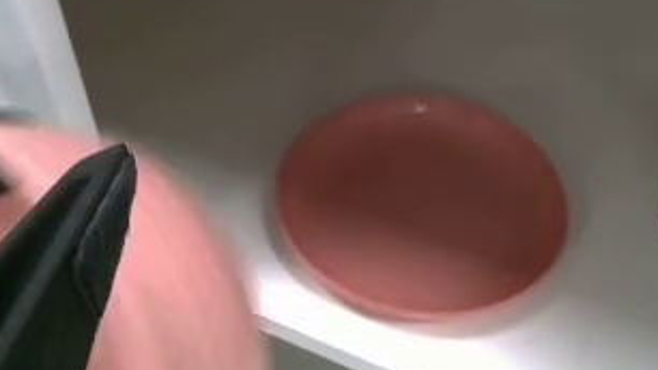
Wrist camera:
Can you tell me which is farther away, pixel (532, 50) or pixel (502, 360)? pixel (532, 50)
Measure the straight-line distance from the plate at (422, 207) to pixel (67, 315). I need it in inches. 11.6
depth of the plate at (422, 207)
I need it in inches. 14.8
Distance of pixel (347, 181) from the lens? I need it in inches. 15.2
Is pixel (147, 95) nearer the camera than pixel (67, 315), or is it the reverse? pixel (67, 315)
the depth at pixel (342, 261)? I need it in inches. 14.1
